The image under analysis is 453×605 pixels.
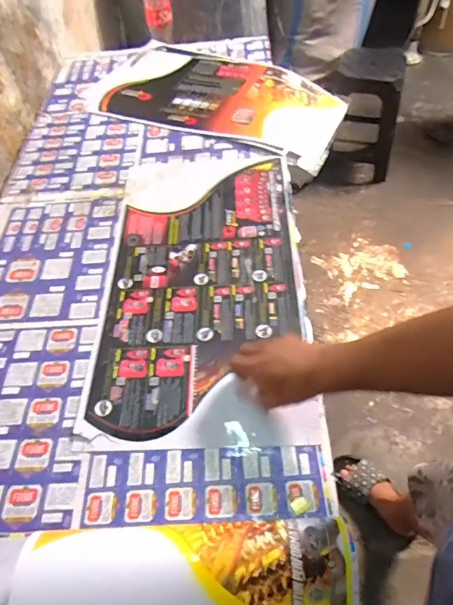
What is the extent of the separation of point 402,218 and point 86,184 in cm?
141.0

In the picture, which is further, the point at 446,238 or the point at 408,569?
the point at 446,238

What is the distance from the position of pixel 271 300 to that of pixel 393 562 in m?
0.870

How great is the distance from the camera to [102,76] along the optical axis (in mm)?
1176

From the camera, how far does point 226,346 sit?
626 millimetres

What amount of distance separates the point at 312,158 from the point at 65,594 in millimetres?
826

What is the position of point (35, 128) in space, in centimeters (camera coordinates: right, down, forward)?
(-46.6, -42.6, 103.3)

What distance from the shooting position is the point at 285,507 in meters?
0.498

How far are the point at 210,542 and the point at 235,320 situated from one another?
12.46 inches

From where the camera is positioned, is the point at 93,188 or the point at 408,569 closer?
the point at 93,188

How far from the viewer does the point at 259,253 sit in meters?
0.730

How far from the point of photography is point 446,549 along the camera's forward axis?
1.712ft

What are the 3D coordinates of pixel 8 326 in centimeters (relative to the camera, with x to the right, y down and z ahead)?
(-35.2, 3.9, 68.3)

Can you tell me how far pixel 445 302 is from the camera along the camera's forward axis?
5.080ft

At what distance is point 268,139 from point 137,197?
0.304 meters

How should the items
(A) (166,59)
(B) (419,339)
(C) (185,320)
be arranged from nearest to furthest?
1. (B) (419,339)
2. (C) (185,320)
3. (A) (166,59)

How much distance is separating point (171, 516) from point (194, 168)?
670mm

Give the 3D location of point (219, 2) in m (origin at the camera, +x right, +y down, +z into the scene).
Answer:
(-0.027, -1.125, 1.586)

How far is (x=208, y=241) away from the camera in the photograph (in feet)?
2.480

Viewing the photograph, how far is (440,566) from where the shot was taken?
51.2 cm

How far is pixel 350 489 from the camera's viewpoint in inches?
45.33

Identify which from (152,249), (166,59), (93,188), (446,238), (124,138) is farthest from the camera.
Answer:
(446,238)

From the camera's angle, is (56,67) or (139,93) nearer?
(139,93)
